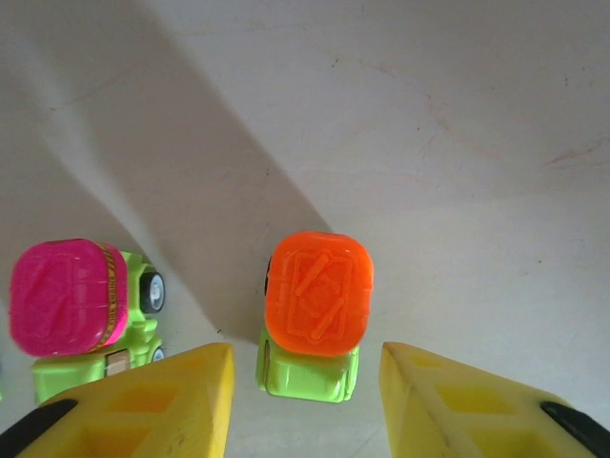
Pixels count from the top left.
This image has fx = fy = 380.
> What's your best estimate of how long the orange-topped car located at column 316, row 303 is, in centimeters?
4.1cm
> The magenta-topped car located at column 70, row 299 — depth, in centimeters?
9.0cm
> For a 3.5cm opening, is the orange-topped car located at column 316, row 303 narrow enough? Answer yes or no.
yes
> Judging from the image, how far is the orange-topped car located at column 316, row 303 from the magenta-topped car located at column 70, row 299, in centimeters?
6.0cm
